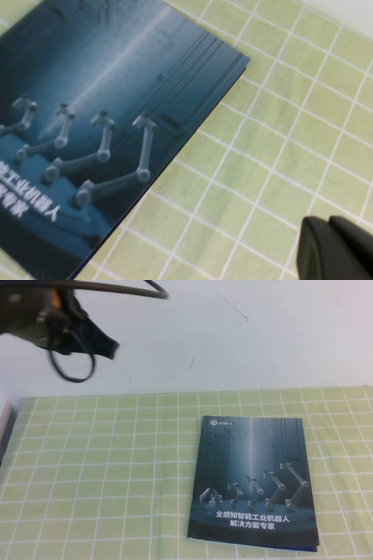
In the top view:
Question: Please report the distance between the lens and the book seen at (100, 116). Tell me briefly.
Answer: The distance from the camera to the book seen at (100, 116) is 34.2 centimetres.

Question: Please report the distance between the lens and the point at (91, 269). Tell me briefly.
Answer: The distance from the camera to the point at (91, 269) is 30.1 centimetres.

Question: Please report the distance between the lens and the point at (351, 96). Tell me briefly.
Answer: The distance from the camera to the point at (351, 96) is 39.6 centimetres.

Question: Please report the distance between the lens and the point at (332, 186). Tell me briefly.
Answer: The distance from the camera to the point at (332, 186) is 35.8 centimetres.

